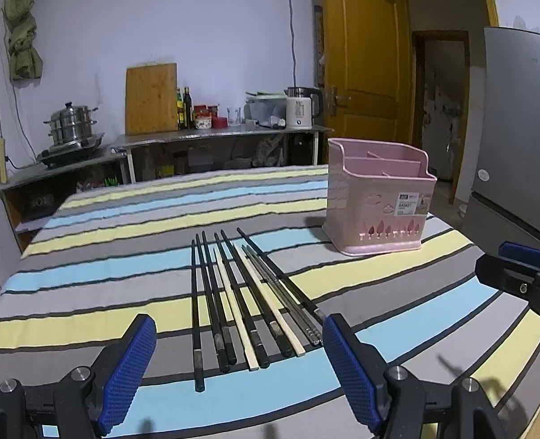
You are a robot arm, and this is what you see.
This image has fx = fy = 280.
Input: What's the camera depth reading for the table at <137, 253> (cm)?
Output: 34.4
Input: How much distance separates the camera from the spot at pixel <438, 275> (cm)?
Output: 31.4
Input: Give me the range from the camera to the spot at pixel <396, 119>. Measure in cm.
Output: 180.8
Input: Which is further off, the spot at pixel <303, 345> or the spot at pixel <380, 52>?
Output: spot at pixel <380, 52>
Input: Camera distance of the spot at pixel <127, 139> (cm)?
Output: 127.8
